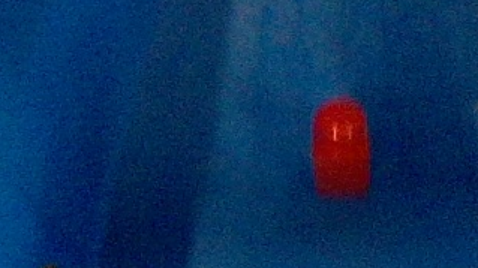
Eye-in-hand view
Across, is the small red block near (x=340, y=147) bigger than 13 millimeters? Answer yes or no.
yes
Estimate the camera's range to the small red block near (x=340, y=147). I need it in millimetres. No need to be exact.
313 millimeters
